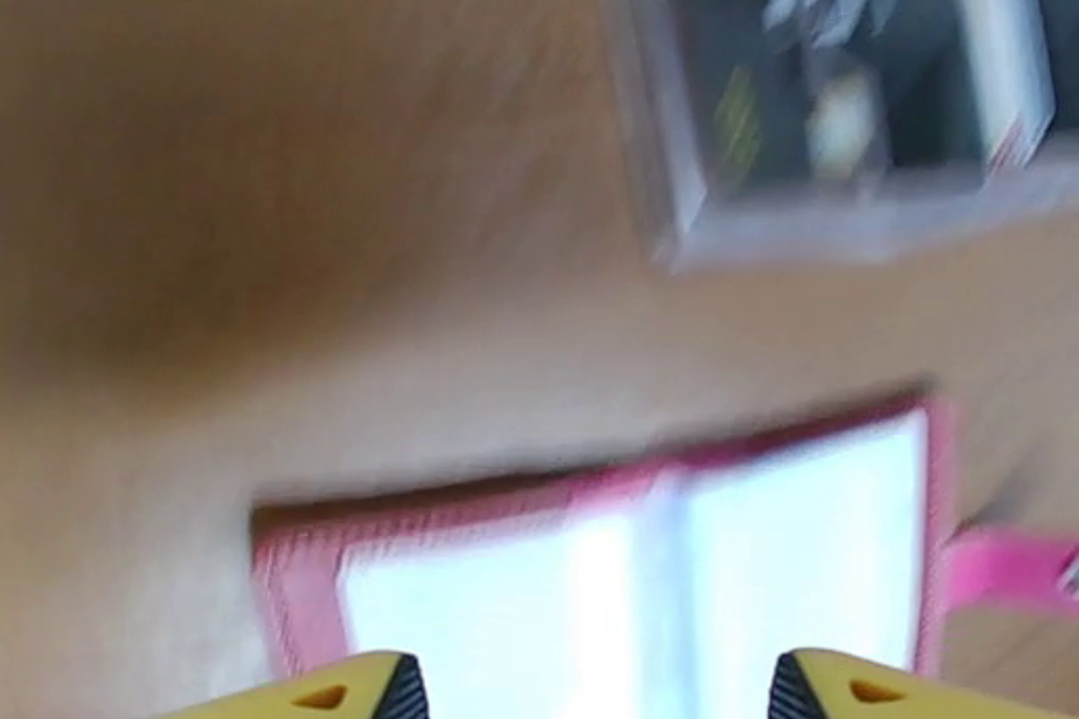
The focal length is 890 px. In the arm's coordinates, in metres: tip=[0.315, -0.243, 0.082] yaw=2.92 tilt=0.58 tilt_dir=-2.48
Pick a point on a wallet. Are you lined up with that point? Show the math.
Wallet: at (650, 587)
Where the gripper would land: (476, 493)
Error right in the picture ~ 0.033 m
Error up in the picture ~ -0.023 m
Picture right, in the arm's axes = (cos(yaw), sin(yaw)) = (cos(2.92), sin(2.92)) = (-0.976, 0.220)
Picture up, in the arm's axes = (-sin(yaw), cos(yaw)) = (-0.220, -0.976)
Move = error right * picture right + error up * picture up = 0.033 * (-0.976, 0.220) + (-0.023) * (-0.220, -0.976) = (-0.027, 0.030) m
Goal = tip + move = (0.315, -0.243) + (-0.027, 0.030) = (0.288, -0.213) m
Length of the move = sqrt((-0.027)**2 + 0.030**2) = 0.040 m
Lined up (within 0.02 m)? 0.040 >= 0.02, so no
